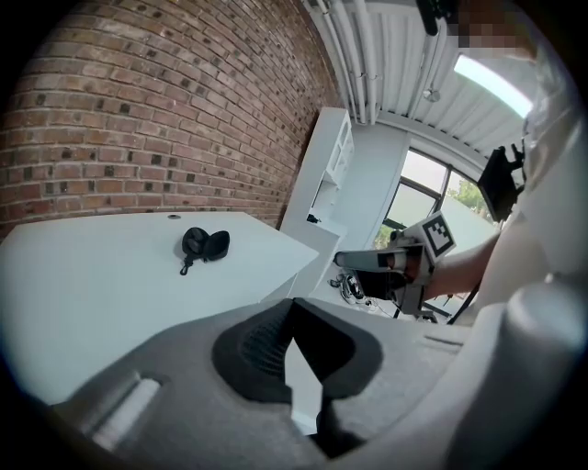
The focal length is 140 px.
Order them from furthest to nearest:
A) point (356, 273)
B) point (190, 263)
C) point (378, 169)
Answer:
point (378, 169)
point (190, 263)
point (356, 273)

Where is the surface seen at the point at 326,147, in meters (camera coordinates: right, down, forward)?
(0.300, -0.799, 1.143)

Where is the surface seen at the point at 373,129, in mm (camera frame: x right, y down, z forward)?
(1402, -1839, 1912)

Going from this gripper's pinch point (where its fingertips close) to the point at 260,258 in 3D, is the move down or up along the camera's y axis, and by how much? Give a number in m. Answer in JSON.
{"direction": "down", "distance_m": 0.033}

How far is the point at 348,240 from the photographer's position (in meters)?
2.40

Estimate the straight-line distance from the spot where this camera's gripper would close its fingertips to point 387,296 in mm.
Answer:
187

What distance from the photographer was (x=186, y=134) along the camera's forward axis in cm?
44.6

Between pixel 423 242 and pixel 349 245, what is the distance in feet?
7.89

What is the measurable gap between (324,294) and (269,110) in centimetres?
205.4

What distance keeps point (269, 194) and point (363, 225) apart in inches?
70.70

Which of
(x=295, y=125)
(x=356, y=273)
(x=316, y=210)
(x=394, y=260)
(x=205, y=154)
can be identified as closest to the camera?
(x=394, y=260)

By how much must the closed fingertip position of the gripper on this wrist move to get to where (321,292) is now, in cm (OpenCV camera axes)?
(36.5, 76.0, 170.0)

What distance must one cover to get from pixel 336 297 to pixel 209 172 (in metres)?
1.99

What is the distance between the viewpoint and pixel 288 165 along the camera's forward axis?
121.9 centimetres

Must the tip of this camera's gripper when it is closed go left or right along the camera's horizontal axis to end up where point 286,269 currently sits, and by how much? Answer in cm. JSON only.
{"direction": "left", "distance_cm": 3.5}

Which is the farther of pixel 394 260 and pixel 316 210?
pixel 316 210

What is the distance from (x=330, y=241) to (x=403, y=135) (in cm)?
242.6

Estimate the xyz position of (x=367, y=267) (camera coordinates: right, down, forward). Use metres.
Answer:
(0.106, 0.049, 0.183)

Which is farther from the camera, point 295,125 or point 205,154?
point 295,125

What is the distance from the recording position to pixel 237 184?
837 mm

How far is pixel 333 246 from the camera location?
1252 millimetres

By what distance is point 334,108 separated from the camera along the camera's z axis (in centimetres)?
104.9

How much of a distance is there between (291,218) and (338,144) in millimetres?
869

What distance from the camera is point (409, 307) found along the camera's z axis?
15.9 cm

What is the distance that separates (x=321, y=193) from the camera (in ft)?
5.97

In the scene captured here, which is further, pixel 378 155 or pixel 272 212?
pixel 378 155

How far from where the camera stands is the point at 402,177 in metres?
2.28
